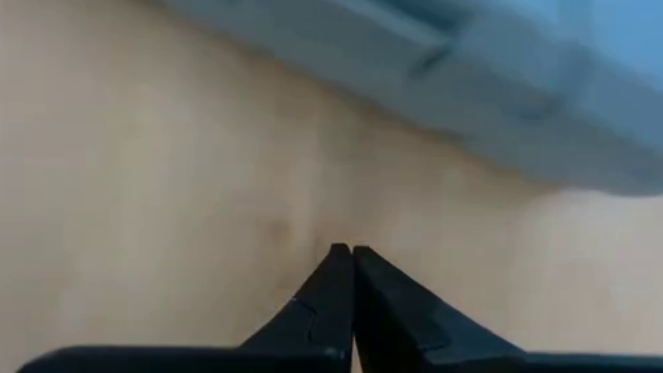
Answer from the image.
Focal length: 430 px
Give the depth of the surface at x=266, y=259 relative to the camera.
Around 0.115 m

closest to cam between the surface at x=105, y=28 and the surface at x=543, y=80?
The surface at x=543, y=80

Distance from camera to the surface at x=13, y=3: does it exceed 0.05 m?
Yes

